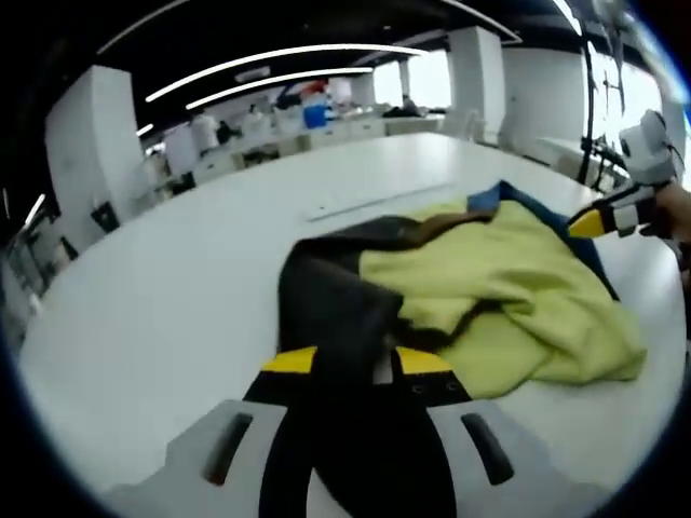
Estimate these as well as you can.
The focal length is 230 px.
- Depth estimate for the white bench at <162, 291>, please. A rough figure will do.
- ~9in.
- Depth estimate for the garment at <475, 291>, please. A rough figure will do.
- ~6in.
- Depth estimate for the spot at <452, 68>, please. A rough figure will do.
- ~123in.
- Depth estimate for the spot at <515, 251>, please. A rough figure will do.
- ~8in.
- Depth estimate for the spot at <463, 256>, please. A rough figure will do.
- ~9in.
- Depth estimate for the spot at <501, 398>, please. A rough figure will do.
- ~4in.
